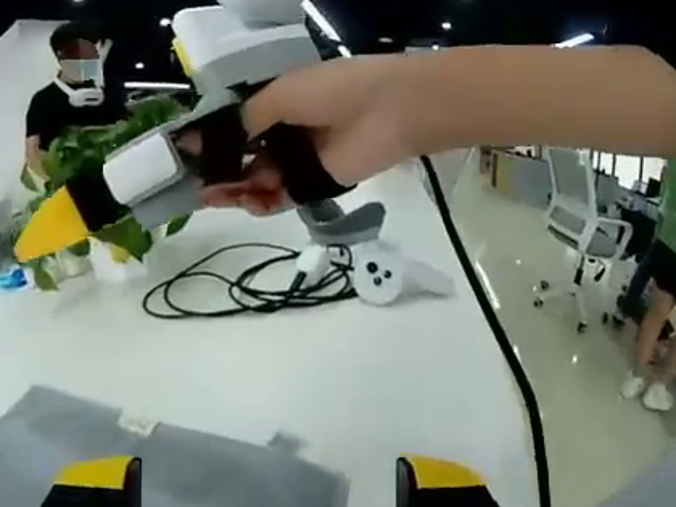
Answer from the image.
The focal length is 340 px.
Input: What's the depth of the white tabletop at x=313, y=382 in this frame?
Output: 294 mm.
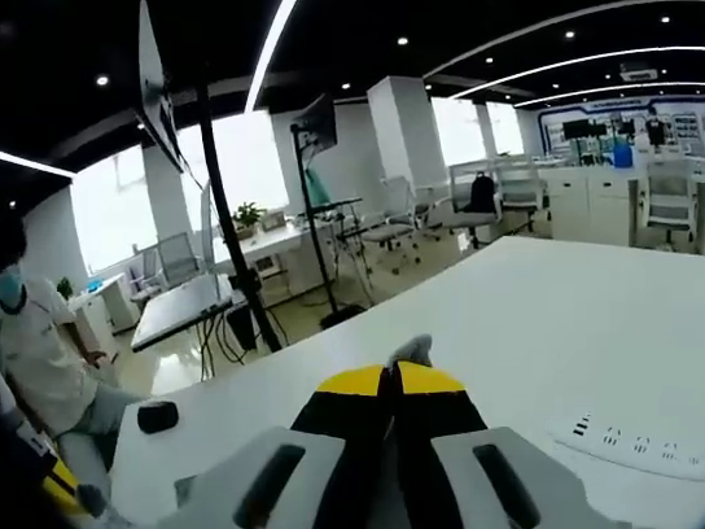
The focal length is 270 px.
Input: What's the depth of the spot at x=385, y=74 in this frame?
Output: 3803 mm.
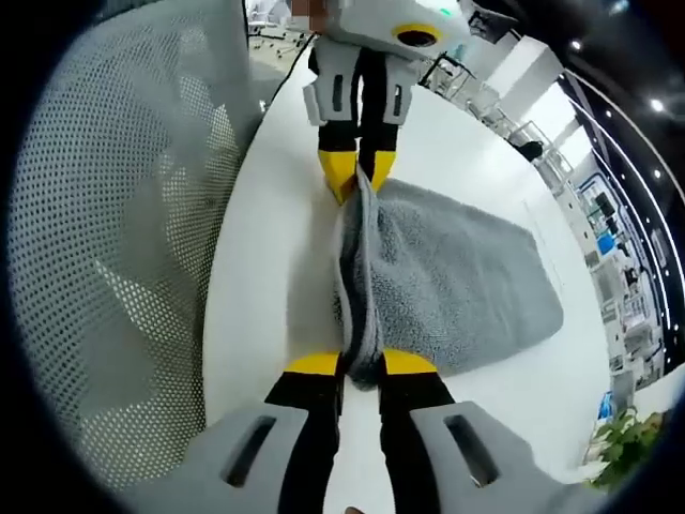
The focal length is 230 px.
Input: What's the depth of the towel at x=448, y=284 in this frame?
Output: 175 mm.
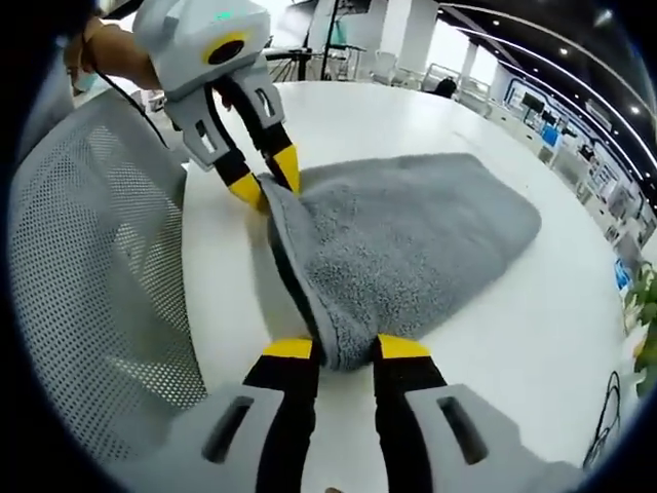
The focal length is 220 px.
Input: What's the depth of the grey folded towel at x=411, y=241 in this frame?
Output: 168 mm.
